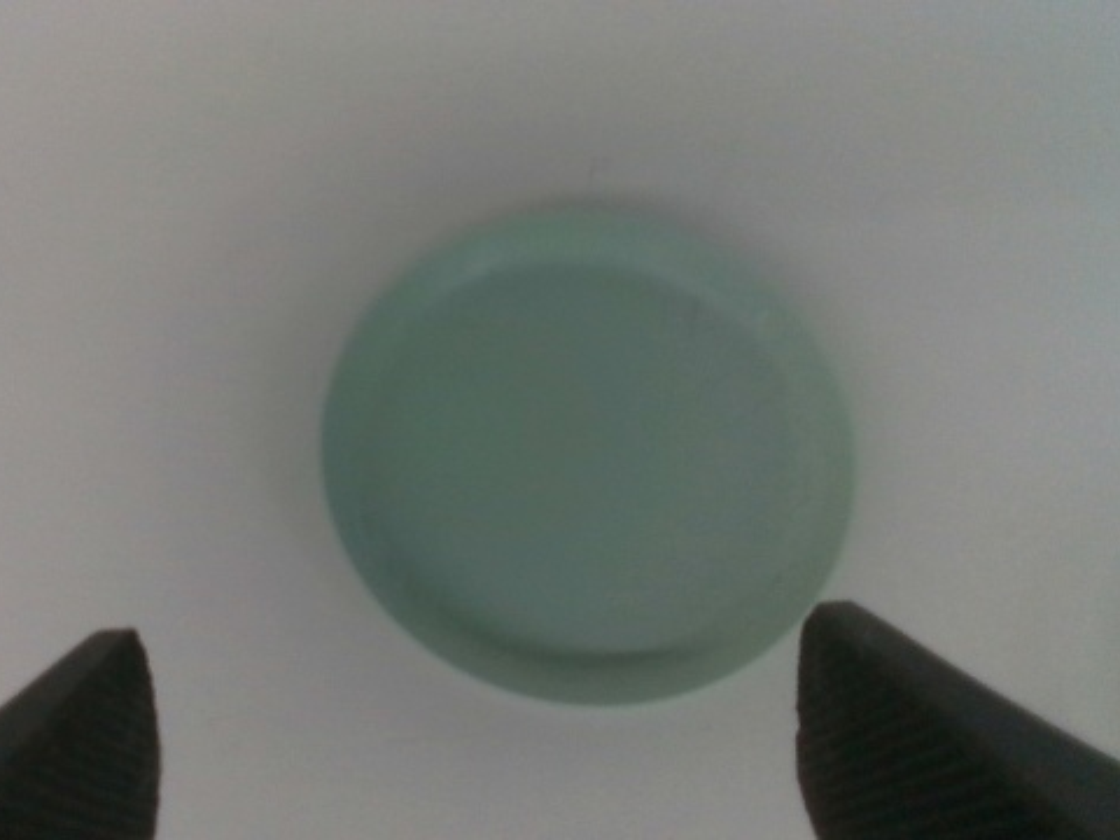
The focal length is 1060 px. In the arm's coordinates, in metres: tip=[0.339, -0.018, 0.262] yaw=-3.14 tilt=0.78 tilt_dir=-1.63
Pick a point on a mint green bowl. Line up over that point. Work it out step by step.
Mint green bowl: at (589, 439)
Spot straight below the gripper: (434, 816)
Error right in the picture ≈ 0.057 m
Error up in the picture ≈ 0.126 m
Picture right, in the arm's axes = (cos(yaw), sin(yaw)) = (cos(-3.14), sin(-3.14)) = (-1.000, -0.002)
Picture up, in the arm's axes = (-sin(yaw), cos(yaw)) = (0.002, -1.000)
Move = error right × picture right + error up × picture up = 0.057 × (-1.000, -0.002) + 0.126 × (0.002, -1.000) = (-0.057, -0.126) m
Goal = tip + move = (0.339, -0.018) + (-0.057, -0.126) = (0.282, -0.144) m
Length of the move = √((-0.057)² + (-0.126)²) = 0.138 m
Lined up before moving (within 0.02 m)? 0.138 ≥ 0.02, so no
